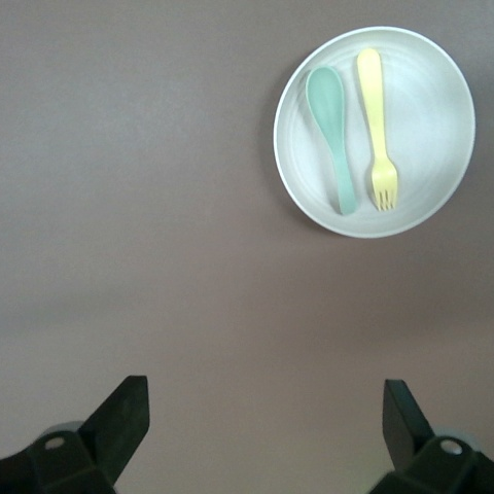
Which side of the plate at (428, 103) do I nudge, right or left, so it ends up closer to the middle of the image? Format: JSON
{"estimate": "right"}
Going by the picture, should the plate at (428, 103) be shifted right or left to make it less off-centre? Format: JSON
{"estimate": "left"}
